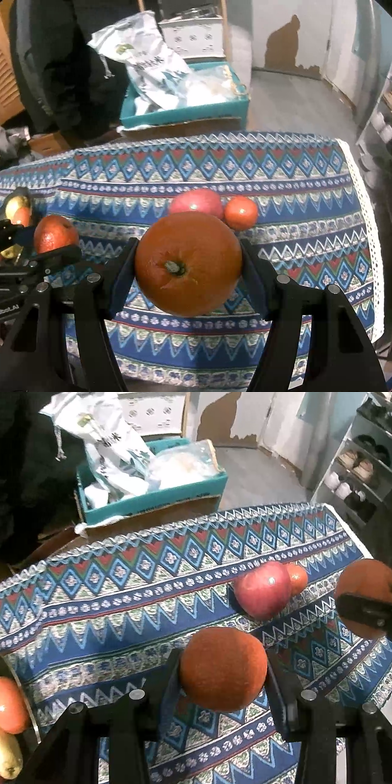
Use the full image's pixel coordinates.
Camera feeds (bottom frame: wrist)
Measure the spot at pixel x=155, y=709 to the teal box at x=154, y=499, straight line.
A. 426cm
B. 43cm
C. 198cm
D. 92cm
B

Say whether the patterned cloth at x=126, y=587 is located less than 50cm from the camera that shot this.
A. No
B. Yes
B

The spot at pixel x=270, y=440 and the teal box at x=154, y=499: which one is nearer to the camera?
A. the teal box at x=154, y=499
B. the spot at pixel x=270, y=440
A

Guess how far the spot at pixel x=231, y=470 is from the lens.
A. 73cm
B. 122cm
B

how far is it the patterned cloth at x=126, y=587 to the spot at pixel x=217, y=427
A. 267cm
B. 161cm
B

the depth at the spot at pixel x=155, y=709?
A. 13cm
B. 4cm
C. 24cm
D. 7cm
D

